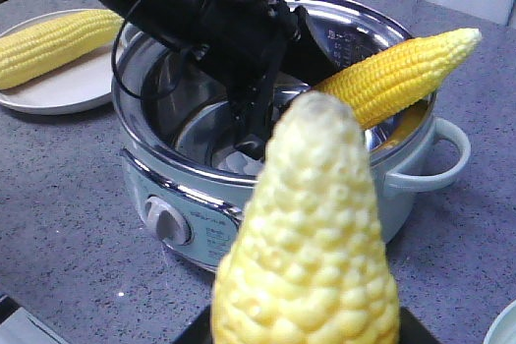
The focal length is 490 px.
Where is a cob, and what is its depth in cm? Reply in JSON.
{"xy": [305, 294], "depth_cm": 8.7}
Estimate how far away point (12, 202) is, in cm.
44.5
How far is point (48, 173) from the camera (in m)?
0.47
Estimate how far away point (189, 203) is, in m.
0.31
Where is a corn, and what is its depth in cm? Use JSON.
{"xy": [36, 49], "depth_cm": 53.3}
